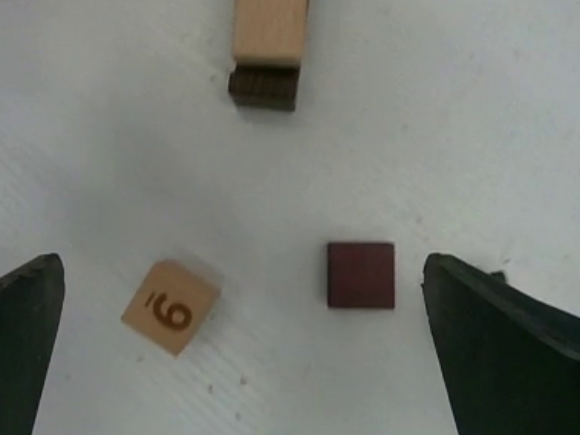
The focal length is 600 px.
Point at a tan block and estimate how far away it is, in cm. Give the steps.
Location: (173, 299)
Edge pixels: (149, 337), (191, 273)
Size in the image = √((191 − 149)² + (337 − 273)²) = 77 px
True size ≈ 3.2 cm
Distance from the camera = focal length × true size / size in the image = 600 × 3.2 / 77 = 24.9 cm
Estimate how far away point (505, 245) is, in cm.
27.2
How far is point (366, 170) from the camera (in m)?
0.28
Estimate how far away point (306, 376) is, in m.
0.27
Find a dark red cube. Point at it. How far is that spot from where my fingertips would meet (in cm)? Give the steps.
Where the fingertips would meet: pixel (246, 255), depth ≈ 14.9 cm
Dark red cube: pixel (360, 265), depth ≈ 26.3 cm
Ahead = object depth − fingertip depth = 26.3 − 14.9 = 11.4 cm
Right of the fingertips ≈ 4.8 cm
Down from the fingertips ≈ 1.8 cm
Total distance = √(ahead² + right² + down²) = √(11.4² + 4.8² + 1.8²) = 12.5 cm
